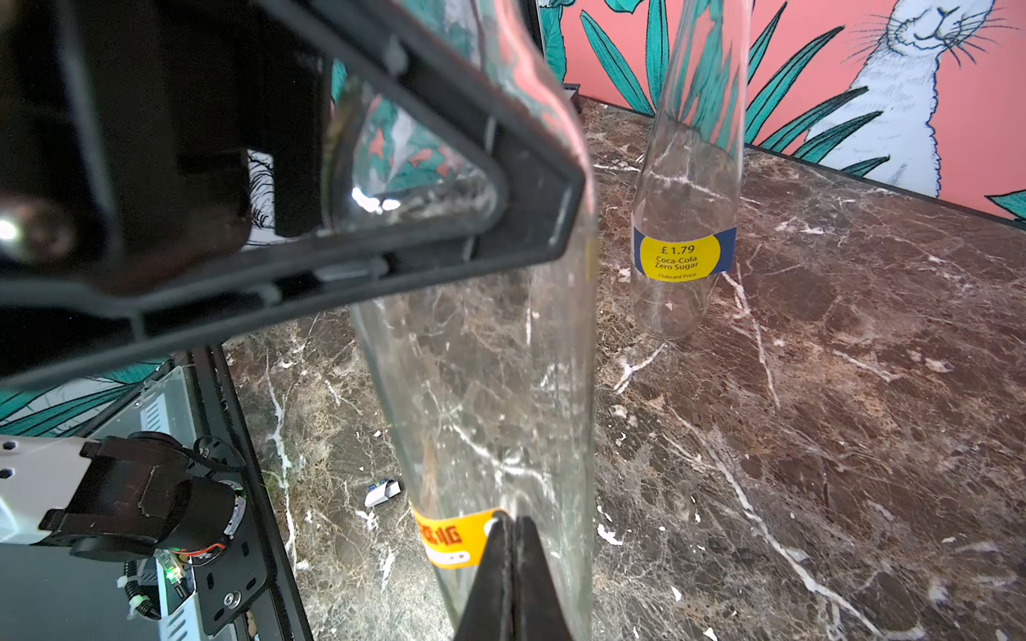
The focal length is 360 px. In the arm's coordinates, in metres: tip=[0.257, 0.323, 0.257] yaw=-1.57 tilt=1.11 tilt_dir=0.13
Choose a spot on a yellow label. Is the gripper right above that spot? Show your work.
Yellow label: at (696, 259)
Going straight down, the gripper lands at: (584, 586)
Gap right in the image ≈ 0.113 m
Gap up in the image ≈ 0.184 m
Image right, in the arm's axes = (cos(yaw), sin(yaw)) = (cos(-1.57), sin(-1.57)) = (0.001, -1.000)
Image up, in the arm's axes = (-sin(yaw), cos(yaw)) = (1.000, 0.001)
Move = gap right × image right + gap up × image up = 0.113 × (0.001, -1.000) + 0.184 × (1.000, 0.001) = (0.184, -0.113) m
Goal = tip + move = (0.257, 0.323) + (0.184, -0.113) = (0.441, 0.210) m
Distance to move = √(0.184² + (-0.113)²) = 0.216 m
Lined up (within 0.02 m)? 0.216 ≥ 0.02, so no
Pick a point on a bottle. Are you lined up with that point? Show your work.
Bottle: at (689, 183)
Going straight down, the gripper lands at: (584, 586)
Gap right in the image ≈ 0.104 m
Gap up in the image ≈ 0.196 m
Image right, in the arm's axes = (cos(yaw), sin(yaw)) = (cos(-1.57), sin(-1.57)) = (0.001, -1.000)
Image up, in the arm's axes = (-sin(yaw), cos(yaw)) = (1.000, 0.001)
Move = gap right × image right + gap up × image up = 0.104 × (0.001, -1.000) + 0.196 × (1.000, 0.001) = (0.196, -0.104) m
Goal = tip + move = (0.257, 0.323) + (0.196, -0.104) = (0.453, 0.219) m
Distance to move = √(0.196² + (-0.104)²) = 0.222 m
Lined up (within 0.02 m)? 0.222 ≥ 0.02, so no
